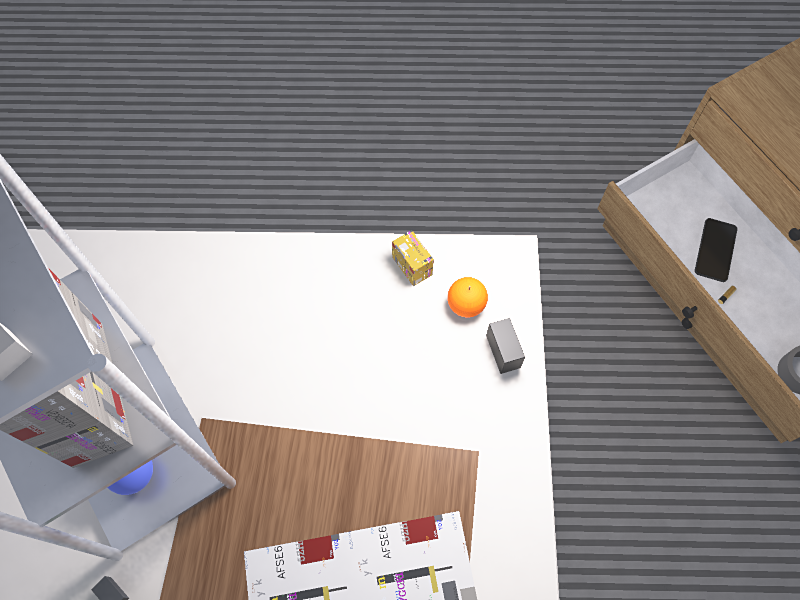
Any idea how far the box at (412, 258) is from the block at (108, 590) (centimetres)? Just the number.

61.3

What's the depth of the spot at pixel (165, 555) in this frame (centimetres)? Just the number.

105.0

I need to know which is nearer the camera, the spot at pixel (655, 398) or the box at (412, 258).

box at (412, 258)

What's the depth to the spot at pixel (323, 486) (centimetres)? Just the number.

108.4

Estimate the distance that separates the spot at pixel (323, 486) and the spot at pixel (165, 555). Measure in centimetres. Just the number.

22.9

